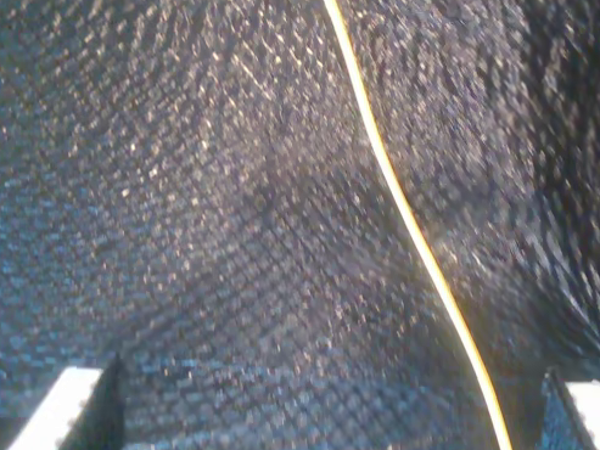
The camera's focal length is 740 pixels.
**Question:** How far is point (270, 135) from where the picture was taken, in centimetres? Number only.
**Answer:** 41.6

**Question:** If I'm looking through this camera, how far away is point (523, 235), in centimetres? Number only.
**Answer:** 41.4

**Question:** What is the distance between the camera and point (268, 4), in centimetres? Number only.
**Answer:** 42.2

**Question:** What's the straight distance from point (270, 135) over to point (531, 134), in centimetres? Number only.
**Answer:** 14.9

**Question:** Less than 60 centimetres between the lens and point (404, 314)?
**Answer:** yep

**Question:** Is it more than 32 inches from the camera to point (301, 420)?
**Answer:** nope

